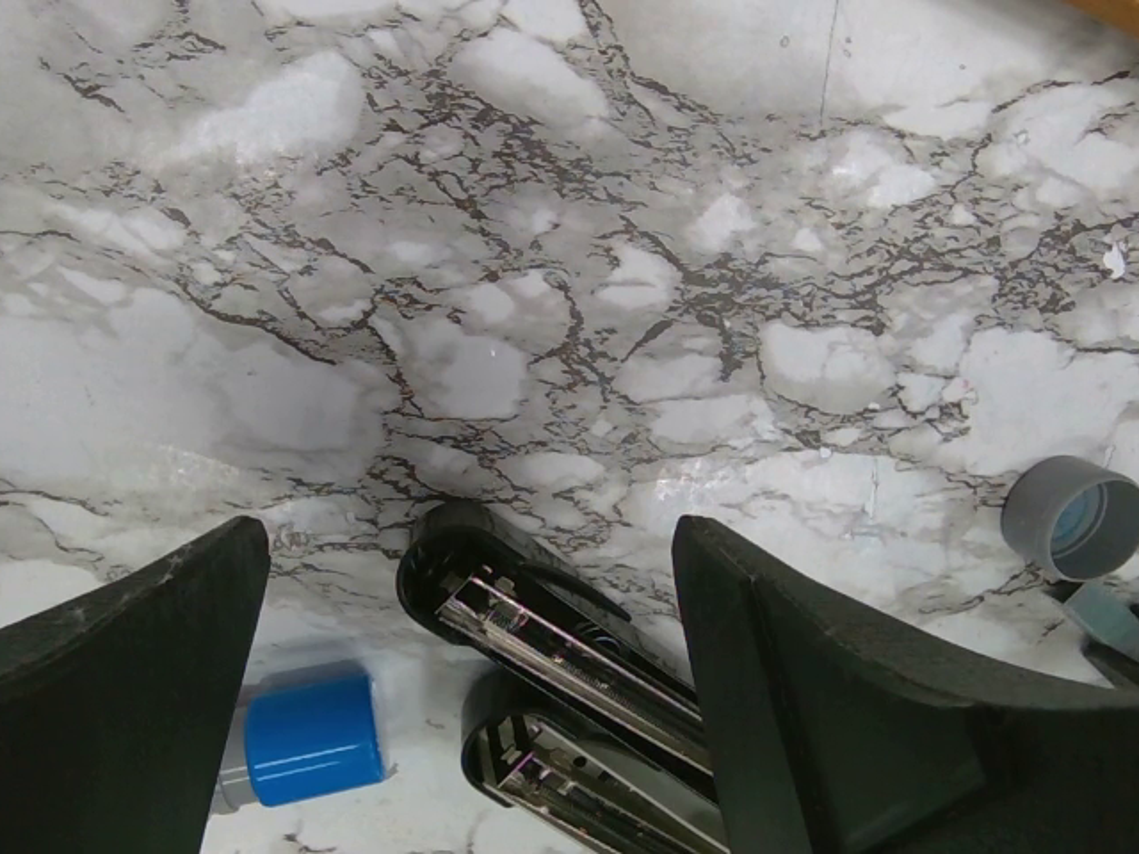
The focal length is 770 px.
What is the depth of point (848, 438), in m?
0.21
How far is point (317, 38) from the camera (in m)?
0.16
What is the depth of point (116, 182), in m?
0.16
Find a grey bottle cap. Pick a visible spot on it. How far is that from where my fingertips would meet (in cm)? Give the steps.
Where the fingertips would meet: at (473, 533), depth ≈ 14.9 cm
Grey bottle cap: at (1077, 507), depth ≈ 22.3 cm
Ahead = object depth − fingertip depth = 22.3 − 14.9 = 7.4 cm
Right of the fingertips ≈ 17.3 cm
Down from the fingertips ≈ 0.2 cm
Distance = √(ahead² + right² + down²) = √(7.4² + 17.3² + 0.2²) = 18.8 cm
